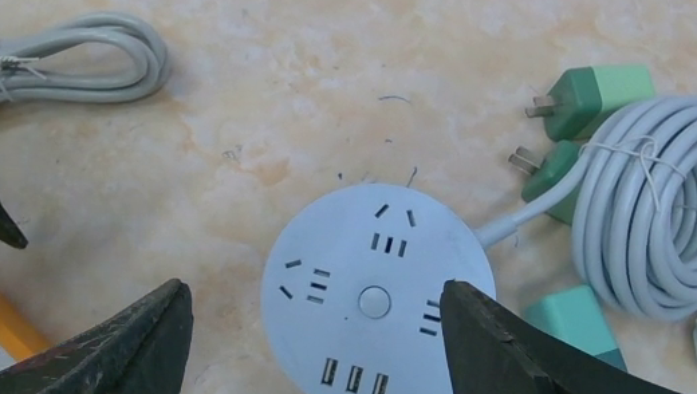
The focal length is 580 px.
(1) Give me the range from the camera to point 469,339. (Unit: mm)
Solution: 119
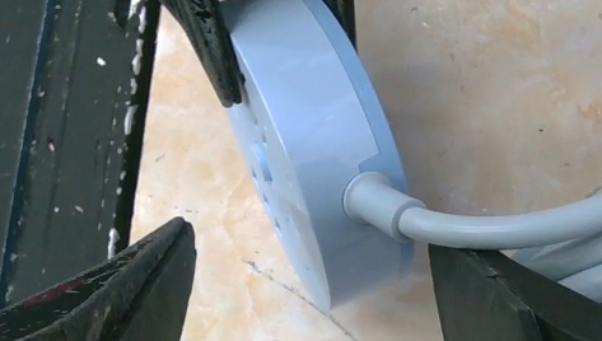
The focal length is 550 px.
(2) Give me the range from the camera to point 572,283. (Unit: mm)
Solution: 111
